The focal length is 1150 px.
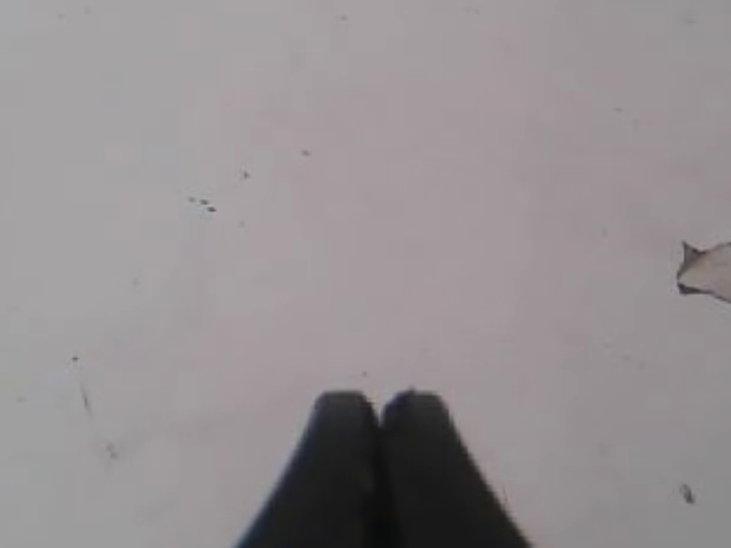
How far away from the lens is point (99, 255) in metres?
0.28

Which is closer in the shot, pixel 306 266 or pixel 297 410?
pixel 297 410

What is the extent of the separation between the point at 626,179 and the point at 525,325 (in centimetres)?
5.9

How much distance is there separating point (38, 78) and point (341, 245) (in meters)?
0.11

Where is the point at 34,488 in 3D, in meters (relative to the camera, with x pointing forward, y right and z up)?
(0.244, -0.068, -0.044)

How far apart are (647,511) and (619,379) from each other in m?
0.03

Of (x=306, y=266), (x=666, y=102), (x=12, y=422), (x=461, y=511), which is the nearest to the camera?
(x=461, y=511)

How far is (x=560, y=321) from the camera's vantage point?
27.7 cm

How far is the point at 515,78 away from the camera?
0.33 metres

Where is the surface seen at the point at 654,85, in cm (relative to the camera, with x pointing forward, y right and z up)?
(33.4, 8.4, 5.5)

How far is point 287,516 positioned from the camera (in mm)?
92

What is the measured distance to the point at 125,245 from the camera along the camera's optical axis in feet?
0.94

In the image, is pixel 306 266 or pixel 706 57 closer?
pixel 306 266

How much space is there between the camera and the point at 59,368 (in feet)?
0.86

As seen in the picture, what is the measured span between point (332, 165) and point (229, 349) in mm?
64

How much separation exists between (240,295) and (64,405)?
0.05 meters

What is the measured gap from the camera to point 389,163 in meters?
0.31

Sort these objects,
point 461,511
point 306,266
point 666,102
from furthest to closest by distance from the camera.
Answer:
point 666,102 → point 306,266 → point 461,511

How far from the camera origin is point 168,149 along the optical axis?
12.14 inches

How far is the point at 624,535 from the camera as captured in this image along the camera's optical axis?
0.800 feet

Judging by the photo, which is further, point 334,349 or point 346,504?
point 334,349

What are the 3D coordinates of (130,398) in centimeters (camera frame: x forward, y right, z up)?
(25.8, -5.2, -2.7)

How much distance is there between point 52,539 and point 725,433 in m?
0.14
